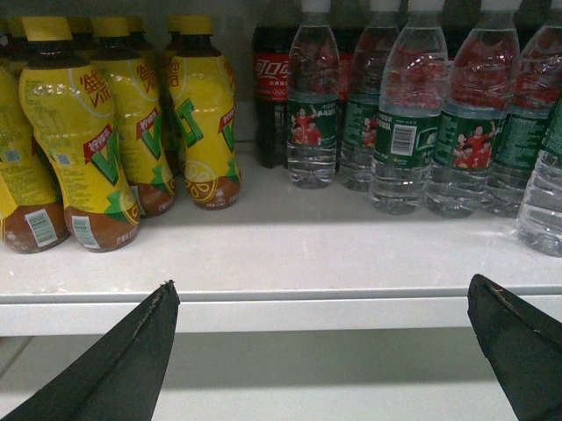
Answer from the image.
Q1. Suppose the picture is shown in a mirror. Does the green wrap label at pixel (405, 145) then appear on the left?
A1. yes

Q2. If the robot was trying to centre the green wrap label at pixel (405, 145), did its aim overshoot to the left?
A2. yes

